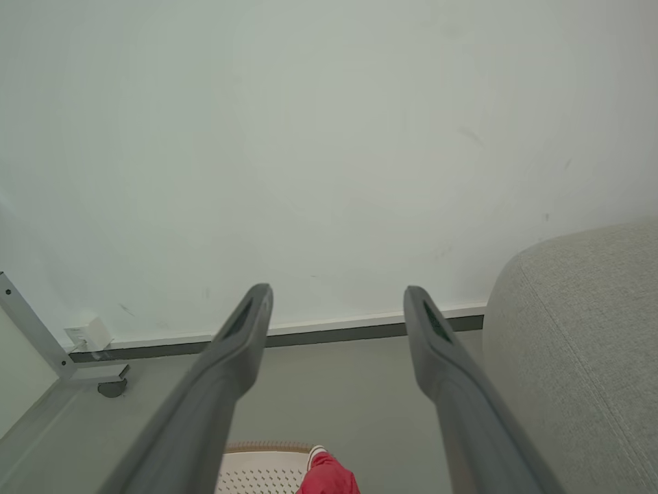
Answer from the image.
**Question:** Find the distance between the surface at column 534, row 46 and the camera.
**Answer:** About 50.4 cm.

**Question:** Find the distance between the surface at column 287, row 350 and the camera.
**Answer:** About 85.8 cm.

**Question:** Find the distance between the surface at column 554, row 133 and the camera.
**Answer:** About 55.0 cm.

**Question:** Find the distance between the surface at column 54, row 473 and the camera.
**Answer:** About 67.6 cm.

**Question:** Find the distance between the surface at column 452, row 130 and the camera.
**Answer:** About 57.8 cm.

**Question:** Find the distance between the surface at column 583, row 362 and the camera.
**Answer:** About 25.5 cm.

